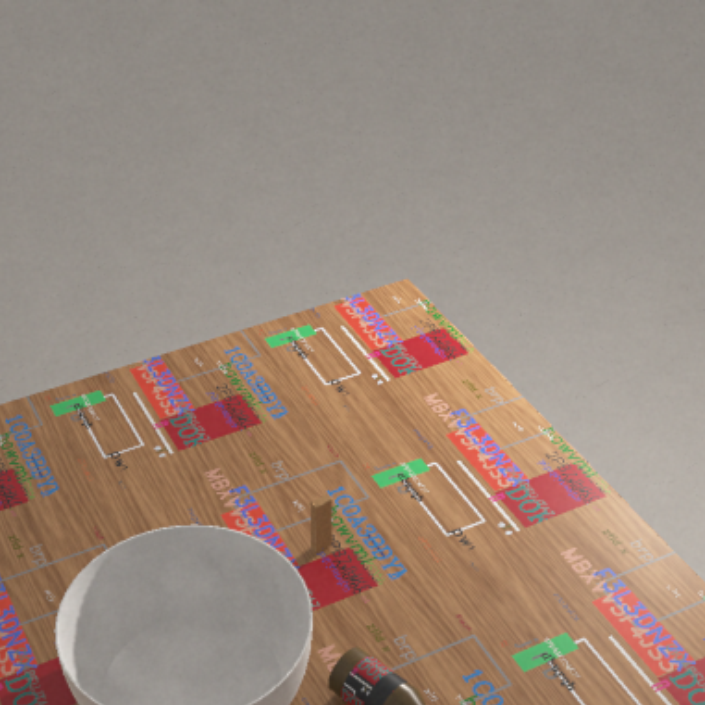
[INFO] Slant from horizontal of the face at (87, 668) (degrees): 65 degrees
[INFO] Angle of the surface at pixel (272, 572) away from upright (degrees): 7 degrees
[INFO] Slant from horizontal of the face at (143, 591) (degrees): 70 degrees
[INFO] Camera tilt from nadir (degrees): 52 degrees
